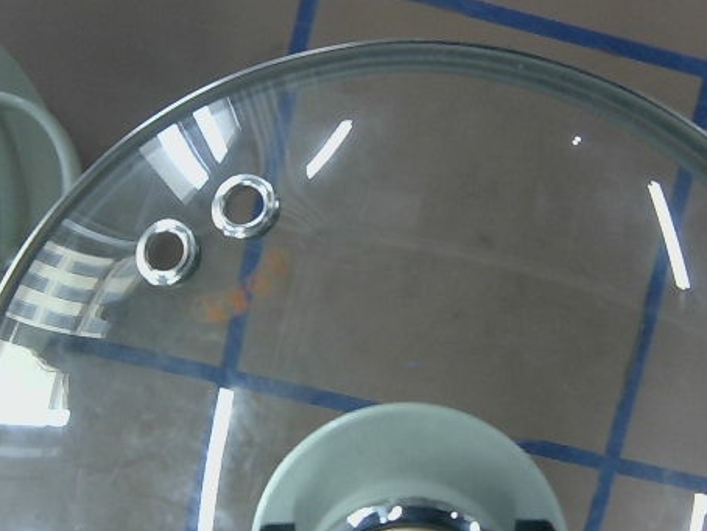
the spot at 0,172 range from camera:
296 millimetres.
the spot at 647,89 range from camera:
419 millimetres.
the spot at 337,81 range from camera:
217 millimetres.
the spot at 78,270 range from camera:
214 millimetres.
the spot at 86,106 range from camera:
410 millimetres.
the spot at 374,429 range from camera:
153 millimetres.
